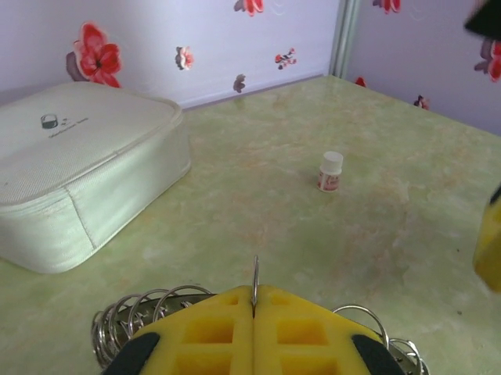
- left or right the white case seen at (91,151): Left
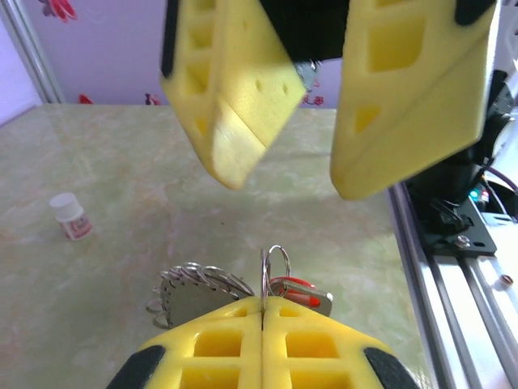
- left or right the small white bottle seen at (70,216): Left
